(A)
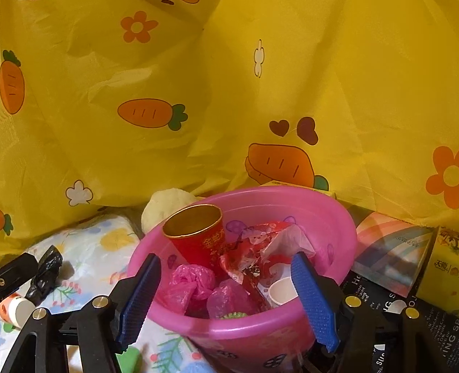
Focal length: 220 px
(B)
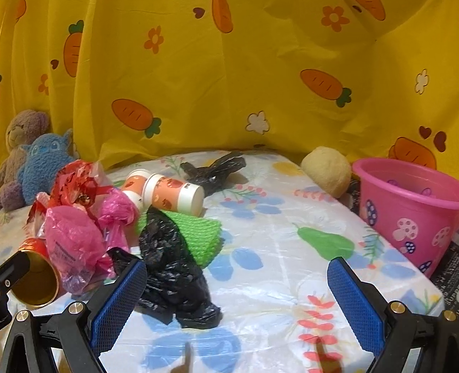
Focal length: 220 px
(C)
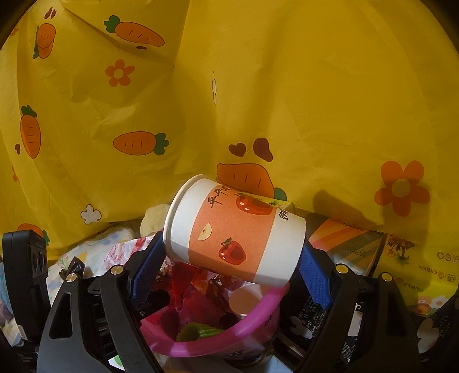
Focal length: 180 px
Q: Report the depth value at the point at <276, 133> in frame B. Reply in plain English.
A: The camera is separated from the point at <276, 133> in frame B by 567 mm.
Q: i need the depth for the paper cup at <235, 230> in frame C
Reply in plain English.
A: The camera sees the paper cup at <235, 230> in frame C at a depth of 97 mm.
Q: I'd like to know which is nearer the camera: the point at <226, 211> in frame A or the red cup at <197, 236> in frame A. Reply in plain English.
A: Of the point at <226, 211> in frame A and the red cup at <197, 236> in frame A, the lower depth value goes to the red cup at <197, 236> in frame A.
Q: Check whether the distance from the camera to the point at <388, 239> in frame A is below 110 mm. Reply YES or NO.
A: NO
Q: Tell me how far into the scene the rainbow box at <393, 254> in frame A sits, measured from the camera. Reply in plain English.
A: The distance between the camera and the rainbow box at <393, 254> in frame A comes out to 215 mm.
